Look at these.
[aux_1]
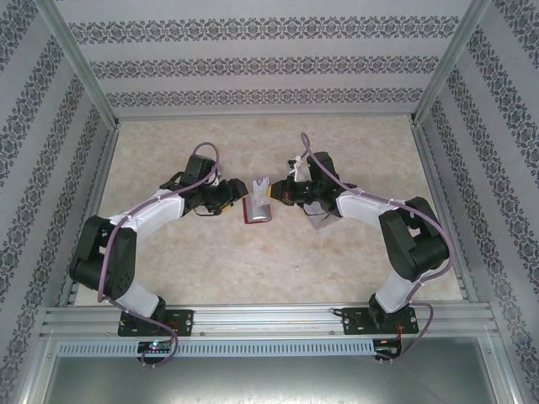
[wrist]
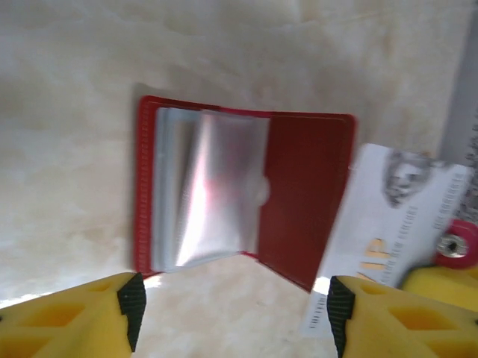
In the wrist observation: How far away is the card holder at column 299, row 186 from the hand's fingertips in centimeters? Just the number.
12
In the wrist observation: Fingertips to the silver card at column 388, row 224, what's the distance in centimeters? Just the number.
7
